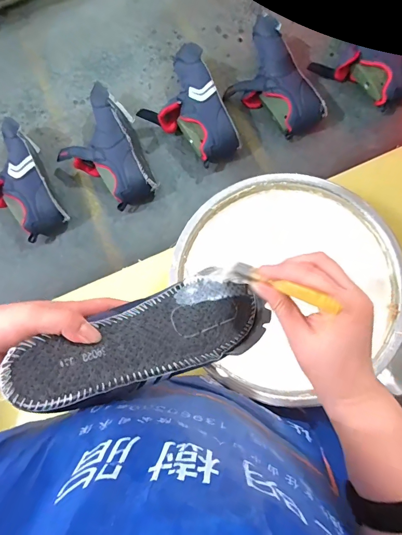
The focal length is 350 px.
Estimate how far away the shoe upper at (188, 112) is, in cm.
71.3
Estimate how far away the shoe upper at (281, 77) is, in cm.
72.3
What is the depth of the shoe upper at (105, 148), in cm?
70.1
